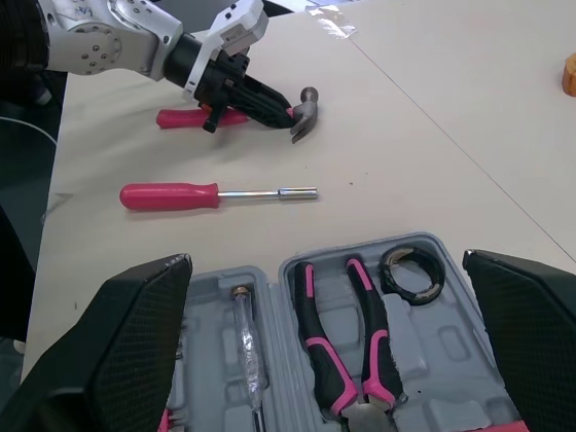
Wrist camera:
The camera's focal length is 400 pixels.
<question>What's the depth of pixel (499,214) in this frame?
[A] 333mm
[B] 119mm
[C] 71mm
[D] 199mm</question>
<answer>A</answer>
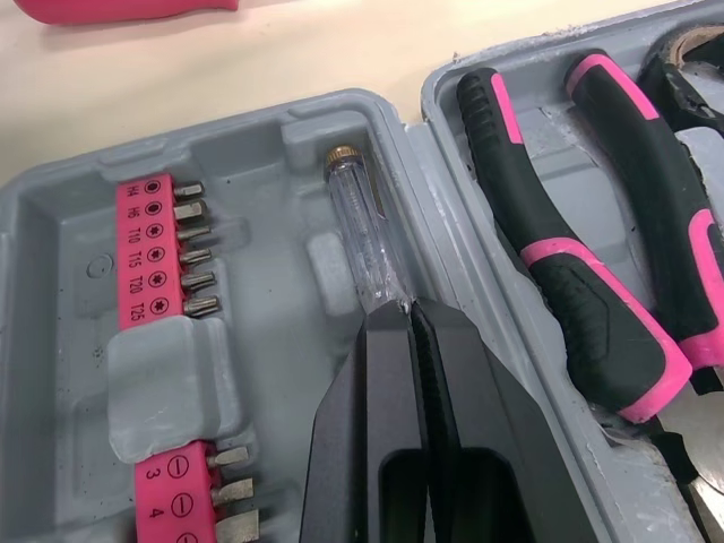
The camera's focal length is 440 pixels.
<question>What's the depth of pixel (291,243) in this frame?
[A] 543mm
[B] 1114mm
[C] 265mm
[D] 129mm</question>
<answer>D</answer>
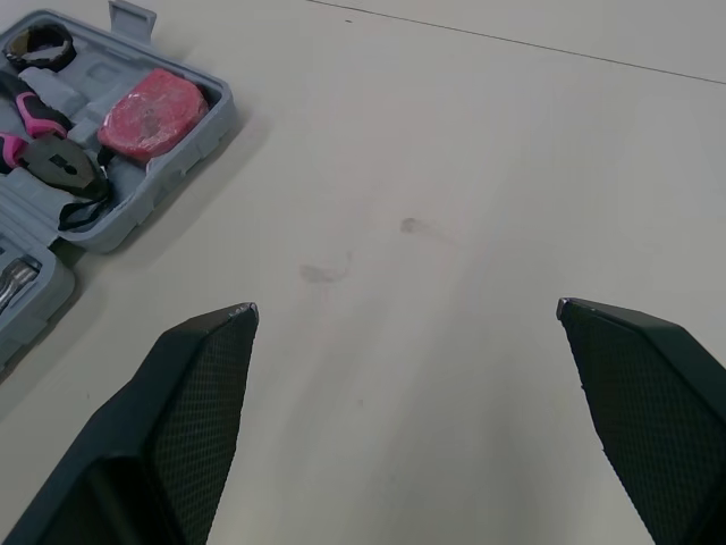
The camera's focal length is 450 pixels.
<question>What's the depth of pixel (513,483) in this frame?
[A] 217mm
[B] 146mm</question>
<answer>B</answer>
